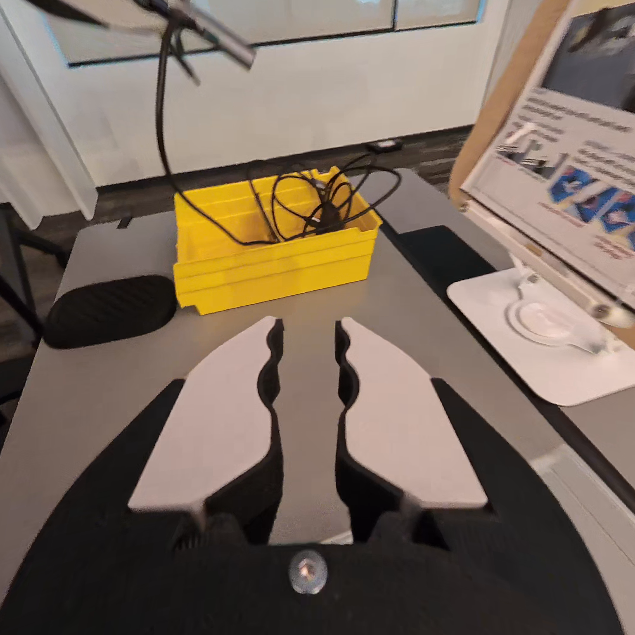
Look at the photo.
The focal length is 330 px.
Query: How far away from the viewer does the surface at (402, 453) sit?
Result: Roughly 2.8in.
Query: How far away from the viewer does the surface at (538, 389) sit?
Result: Roughly 14.9in.
Query: How far away from the viewer does the grey table at (123, 381) sit?
Result: Roughly 16.3in.
Query: How far away from the viewer does the white stand at (552, 329) sit?
Result: Roughly 17.0in.
